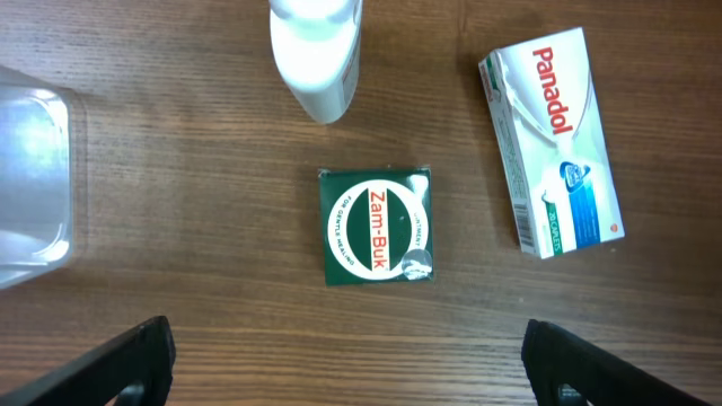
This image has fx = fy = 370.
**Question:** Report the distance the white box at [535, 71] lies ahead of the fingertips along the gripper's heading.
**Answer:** 13.8 centimeters

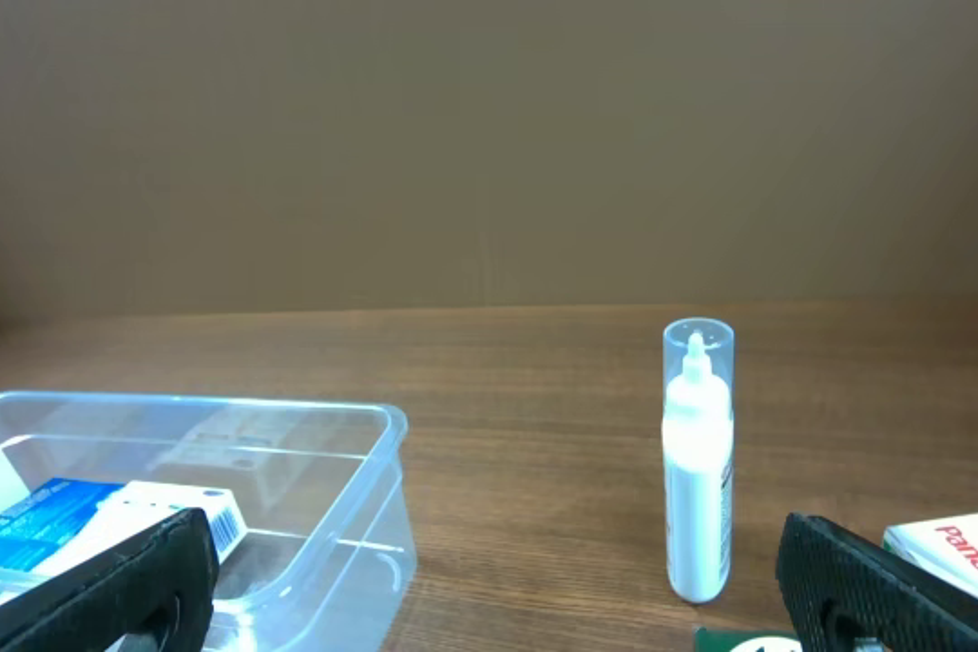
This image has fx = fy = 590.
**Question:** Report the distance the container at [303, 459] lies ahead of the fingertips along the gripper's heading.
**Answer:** 20.3 centimeters

